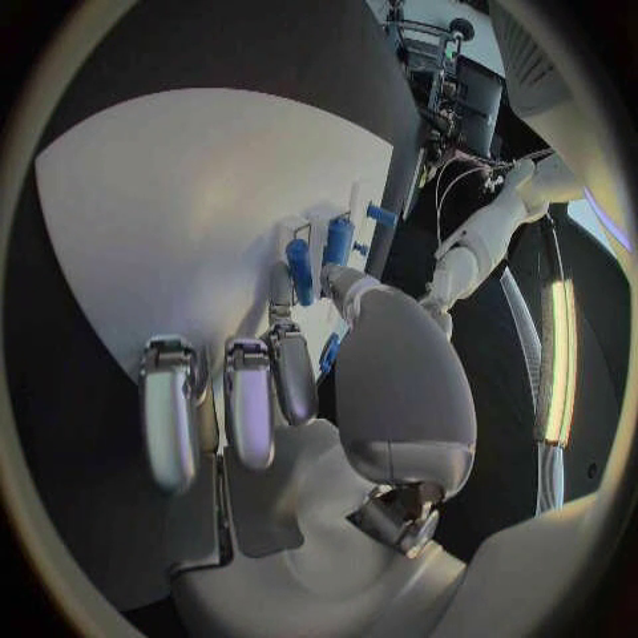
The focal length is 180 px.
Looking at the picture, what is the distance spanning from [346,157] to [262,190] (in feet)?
0.342

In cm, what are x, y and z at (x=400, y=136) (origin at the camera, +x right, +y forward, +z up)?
(17.3, 26.1, 29.3)

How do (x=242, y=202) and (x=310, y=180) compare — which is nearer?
(x=242, y=202)

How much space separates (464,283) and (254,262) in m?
0.395

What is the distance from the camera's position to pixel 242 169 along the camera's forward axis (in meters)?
0.074

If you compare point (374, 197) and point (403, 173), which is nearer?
point (374, 197)

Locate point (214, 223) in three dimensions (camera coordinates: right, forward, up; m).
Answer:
(-0.049, 0.075, 0.037)

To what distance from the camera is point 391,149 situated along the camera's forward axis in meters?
0.241

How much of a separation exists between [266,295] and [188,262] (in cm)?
6.6

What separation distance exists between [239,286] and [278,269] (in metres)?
0.032

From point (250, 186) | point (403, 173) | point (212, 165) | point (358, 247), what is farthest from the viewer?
point (403, 173)

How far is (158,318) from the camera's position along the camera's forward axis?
6.6 cm

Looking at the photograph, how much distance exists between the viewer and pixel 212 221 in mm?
73

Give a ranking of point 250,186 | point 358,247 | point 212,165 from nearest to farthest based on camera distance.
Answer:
point 212,165 → point 250,186 → point 358,247

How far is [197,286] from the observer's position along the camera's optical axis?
0.080m

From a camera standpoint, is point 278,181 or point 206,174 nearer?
point 206,174

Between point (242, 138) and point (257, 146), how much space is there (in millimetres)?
10

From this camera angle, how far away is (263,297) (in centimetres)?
13.0

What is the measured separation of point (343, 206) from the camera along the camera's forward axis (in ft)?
0.579

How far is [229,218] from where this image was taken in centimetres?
8.1

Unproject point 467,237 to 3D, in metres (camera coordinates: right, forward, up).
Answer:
(0.350, 0.303, 0.148)

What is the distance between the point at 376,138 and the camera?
0.589 ft

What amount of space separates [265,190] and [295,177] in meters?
0.028
